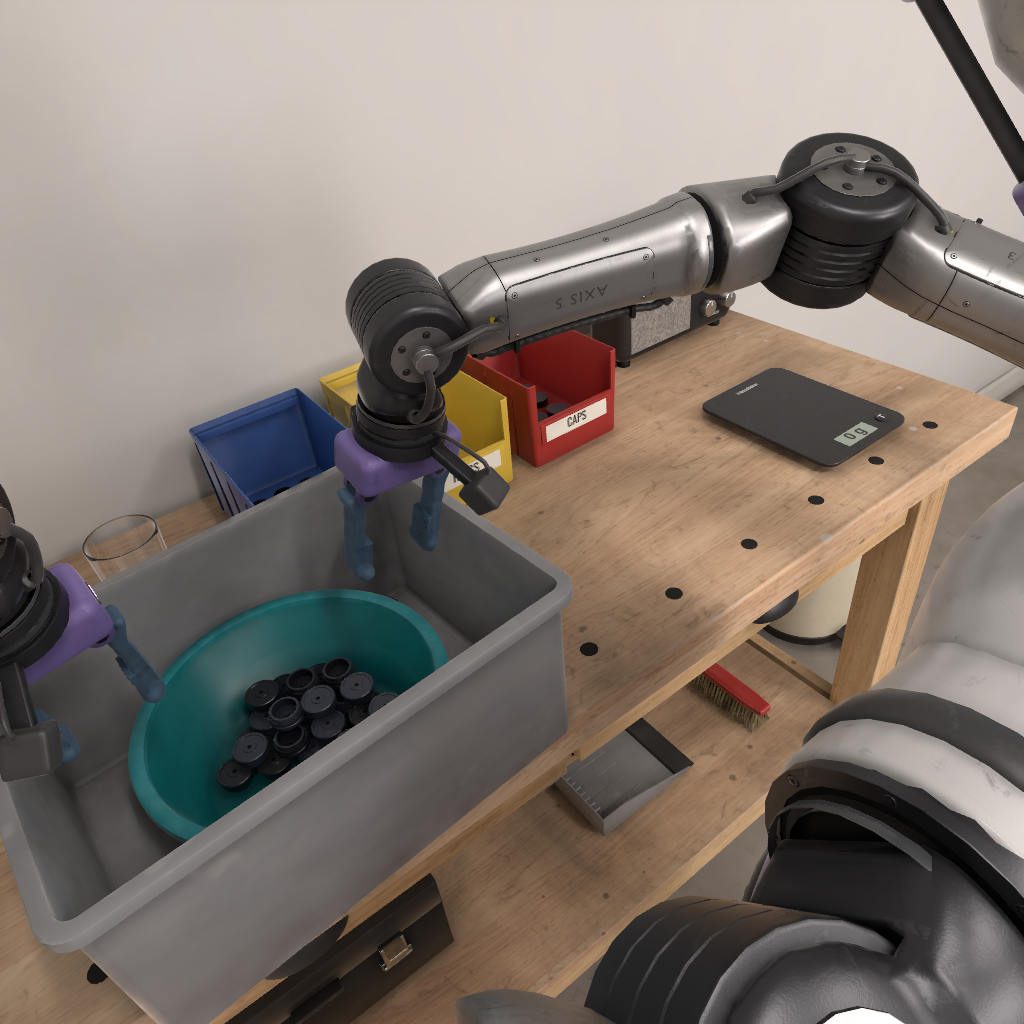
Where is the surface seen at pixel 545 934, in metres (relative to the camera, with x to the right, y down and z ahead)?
(0.051, 0.641, 1.176)

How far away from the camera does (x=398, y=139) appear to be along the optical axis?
1016 millimetres

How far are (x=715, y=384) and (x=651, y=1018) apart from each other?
1041mm

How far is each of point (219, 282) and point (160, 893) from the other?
742 millimetres

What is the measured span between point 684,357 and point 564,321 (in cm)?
77.3

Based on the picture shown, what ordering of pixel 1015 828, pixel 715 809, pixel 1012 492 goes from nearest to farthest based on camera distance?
pixel 1015 828
pixel 1012 492
pixel 715 809

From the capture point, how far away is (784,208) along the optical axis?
529mm

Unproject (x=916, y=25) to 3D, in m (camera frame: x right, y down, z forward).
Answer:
(0.802, -0.965, 1.537)

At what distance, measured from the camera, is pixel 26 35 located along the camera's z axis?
75.2 cm

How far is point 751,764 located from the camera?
1.369m

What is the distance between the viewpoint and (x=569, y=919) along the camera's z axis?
1190mm

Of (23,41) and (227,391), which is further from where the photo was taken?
(227,391)

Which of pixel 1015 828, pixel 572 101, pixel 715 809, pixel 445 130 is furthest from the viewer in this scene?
pixel 715 809

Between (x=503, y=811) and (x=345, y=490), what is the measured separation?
42.9 centimetres

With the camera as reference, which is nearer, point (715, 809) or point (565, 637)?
point (565, 637)

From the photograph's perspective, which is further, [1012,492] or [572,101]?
[572,101]

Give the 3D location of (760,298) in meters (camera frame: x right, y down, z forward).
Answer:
(0.523, -0.449, 1.628)

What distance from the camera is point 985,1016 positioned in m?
0.220

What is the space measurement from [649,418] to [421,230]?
0.420 metres

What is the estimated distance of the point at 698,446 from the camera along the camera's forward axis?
1.049 meters

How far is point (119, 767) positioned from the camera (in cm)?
71.8

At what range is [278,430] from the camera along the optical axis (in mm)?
1043

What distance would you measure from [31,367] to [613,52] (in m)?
0.910
